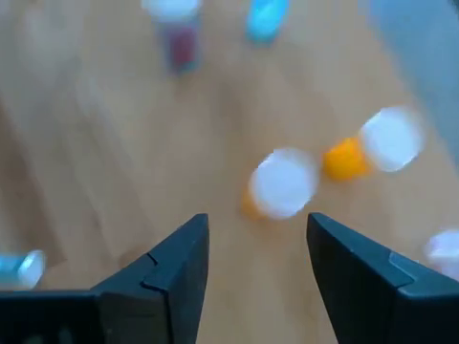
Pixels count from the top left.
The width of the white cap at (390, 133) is 0.027 m.
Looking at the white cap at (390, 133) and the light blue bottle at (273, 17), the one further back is the light blue bottle.
